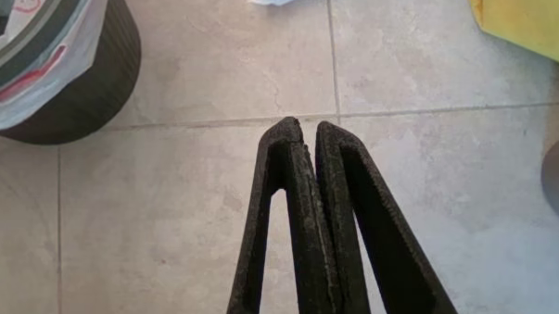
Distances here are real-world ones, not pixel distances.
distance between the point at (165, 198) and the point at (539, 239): 0.390 meters
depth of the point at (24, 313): 0.600 meters
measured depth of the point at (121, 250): 0.615 meters
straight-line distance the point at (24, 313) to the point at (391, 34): 0.483 meters
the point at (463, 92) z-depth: 0.645 meters
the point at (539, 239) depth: 0.624 meters
